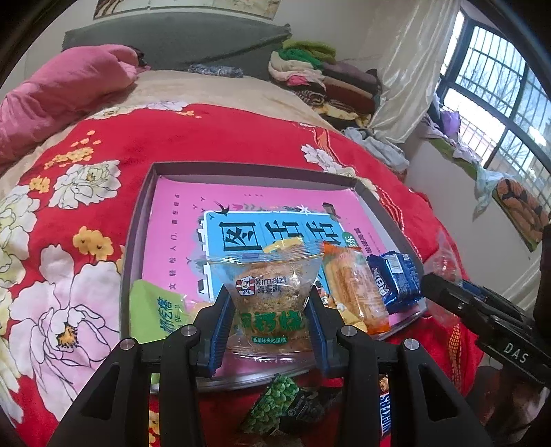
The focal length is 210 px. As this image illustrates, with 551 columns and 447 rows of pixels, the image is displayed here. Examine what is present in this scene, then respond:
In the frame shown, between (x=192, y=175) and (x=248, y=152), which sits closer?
(x=192, y=175)

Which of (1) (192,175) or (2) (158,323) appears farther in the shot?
(1) (192,175)

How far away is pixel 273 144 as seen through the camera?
0.39m

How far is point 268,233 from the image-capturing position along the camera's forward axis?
8.70 inches

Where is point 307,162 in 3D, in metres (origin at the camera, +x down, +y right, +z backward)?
(-0.136, 0.068, -0.377)

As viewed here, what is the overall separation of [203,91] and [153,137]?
54.7 centimetres

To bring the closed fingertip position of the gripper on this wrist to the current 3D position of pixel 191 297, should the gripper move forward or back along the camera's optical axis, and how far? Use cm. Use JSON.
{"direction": "forward", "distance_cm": 2.3}

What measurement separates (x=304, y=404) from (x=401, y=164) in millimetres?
1517

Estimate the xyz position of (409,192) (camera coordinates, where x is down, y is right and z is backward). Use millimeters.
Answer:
(-100, 323, -412)

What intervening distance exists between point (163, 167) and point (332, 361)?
24.4cm

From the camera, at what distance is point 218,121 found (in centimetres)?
41.2

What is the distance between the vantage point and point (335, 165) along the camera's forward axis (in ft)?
1.42

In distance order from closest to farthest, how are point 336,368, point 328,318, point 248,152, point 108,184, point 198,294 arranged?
1. point 336,368
2. point 328,318
3. point 198,294
4. point 108,184
5. point 248,152

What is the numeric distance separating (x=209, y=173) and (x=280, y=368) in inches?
8.65

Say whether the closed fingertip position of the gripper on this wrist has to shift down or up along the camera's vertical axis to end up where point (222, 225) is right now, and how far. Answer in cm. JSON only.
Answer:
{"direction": "up", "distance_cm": 4.5}

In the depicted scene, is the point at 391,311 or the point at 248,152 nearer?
the point at 391,311

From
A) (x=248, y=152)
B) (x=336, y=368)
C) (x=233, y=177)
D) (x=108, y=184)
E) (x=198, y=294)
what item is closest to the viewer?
(x=336, y=368)

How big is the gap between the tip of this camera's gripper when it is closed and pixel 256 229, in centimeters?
10.1

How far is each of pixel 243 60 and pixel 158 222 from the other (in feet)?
6.23

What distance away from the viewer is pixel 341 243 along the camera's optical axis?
242 mm

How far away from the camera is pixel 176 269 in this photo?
165 millimetres

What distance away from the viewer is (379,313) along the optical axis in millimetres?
157

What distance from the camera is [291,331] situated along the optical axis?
106mm

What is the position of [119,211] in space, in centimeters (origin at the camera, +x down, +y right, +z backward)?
(-2.4, -15.2, -17.3)

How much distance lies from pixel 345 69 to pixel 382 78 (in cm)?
34.0

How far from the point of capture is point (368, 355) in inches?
2.42

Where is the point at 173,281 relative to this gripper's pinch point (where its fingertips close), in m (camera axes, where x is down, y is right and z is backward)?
(0.002, -0.079, -0.027)
